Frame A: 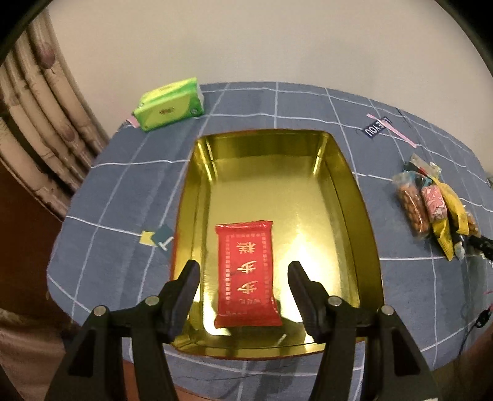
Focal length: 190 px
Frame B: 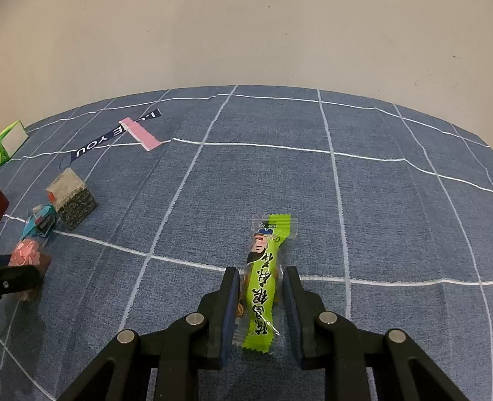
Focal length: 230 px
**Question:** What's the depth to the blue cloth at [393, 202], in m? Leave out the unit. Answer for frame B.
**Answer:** 0.158

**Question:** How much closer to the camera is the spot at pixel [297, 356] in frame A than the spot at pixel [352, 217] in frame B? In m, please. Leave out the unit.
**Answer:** 0.049

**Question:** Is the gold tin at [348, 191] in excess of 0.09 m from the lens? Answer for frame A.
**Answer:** yes

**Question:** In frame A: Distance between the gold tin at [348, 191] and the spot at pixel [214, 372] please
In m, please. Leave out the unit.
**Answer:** 0.239

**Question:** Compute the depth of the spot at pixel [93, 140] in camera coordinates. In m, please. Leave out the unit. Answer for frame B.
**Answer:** 0.267

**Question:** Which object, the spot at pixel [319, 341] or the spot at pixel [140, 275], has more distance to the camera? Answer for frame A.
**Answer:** spot at pixel [140, 275]

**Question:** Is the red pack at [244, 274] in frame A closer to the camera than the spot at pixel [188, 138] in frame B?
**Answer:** yes

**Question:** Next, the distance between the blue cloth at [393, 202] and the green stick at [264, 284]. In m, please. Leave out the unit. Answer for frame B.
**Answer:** 0.127

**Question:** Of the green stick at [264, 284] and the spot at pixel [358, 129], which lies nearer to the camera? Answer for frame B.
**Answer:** green stick at [264, 284]

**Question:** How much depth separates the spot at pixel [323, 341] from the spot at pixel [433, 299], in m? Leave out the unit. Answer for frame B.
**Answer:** 0.037

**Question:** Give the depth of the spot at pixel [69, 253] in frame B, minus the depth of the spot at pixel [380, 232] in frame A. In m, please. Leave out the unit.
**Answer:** -0.048

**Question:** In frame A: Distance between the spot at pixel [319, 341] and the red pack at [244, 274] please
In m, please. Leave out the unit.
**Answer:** 0.116

